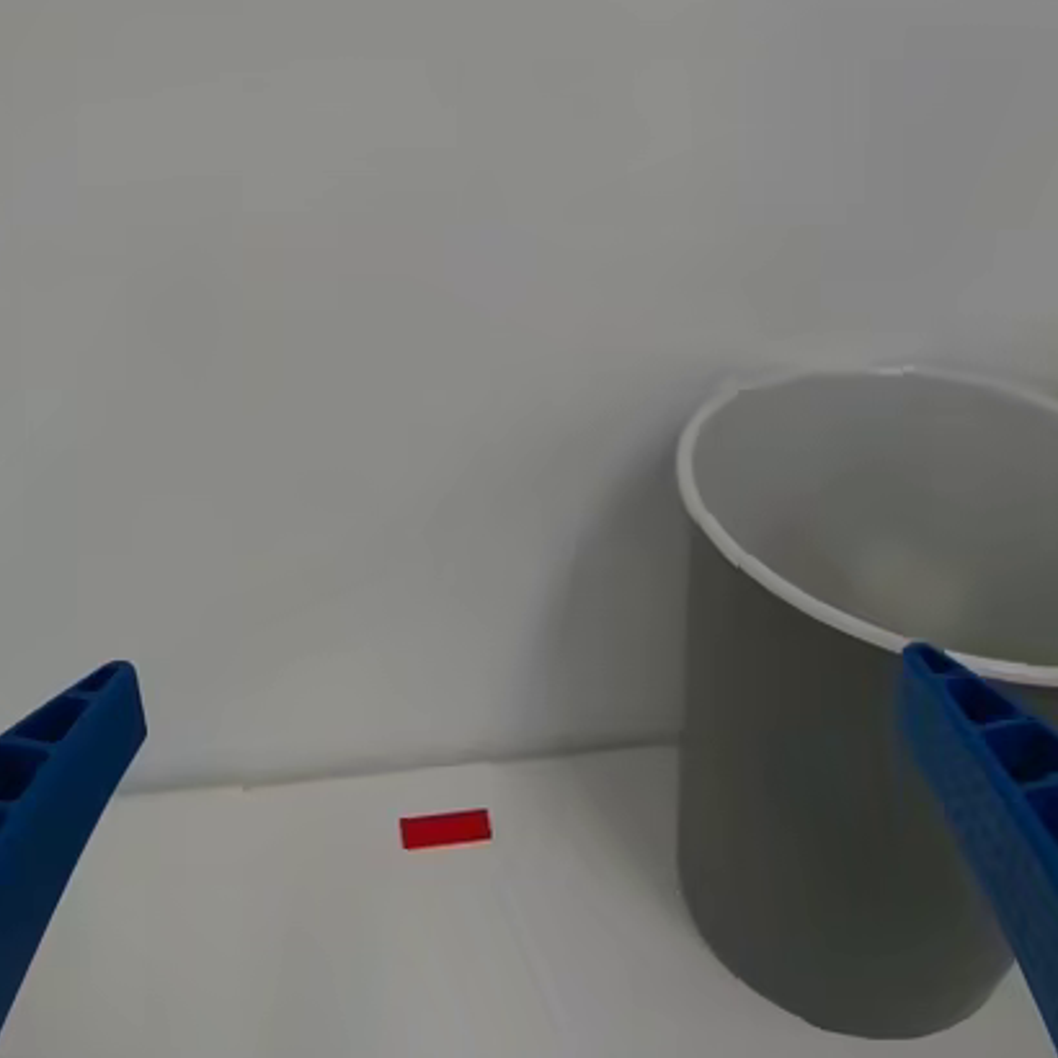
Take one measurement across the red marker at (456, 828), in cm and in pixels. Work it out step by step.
True span ≈ 4.7 cm
Edge pixels: (398, 835), (490, 825)
Span in pixels = √((490 - 398)² + (835 - 825)²) = 93 px
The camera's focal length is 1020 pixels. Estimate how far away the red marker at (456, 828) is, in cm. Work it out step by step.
Depth = focal length · true span / span in pixels = 1020 · 4.7 / 93 = 51.5 cm
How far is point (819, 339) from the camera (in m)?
0.473
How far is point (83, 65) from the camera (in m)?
0.370
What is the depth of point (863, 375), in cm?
47.8
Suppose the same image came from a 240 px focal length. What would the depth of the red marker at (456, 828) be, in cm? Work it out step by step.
Depth = focal length · true span / span in pixels = 240 · 4.7 / 93 = 12.1 cm
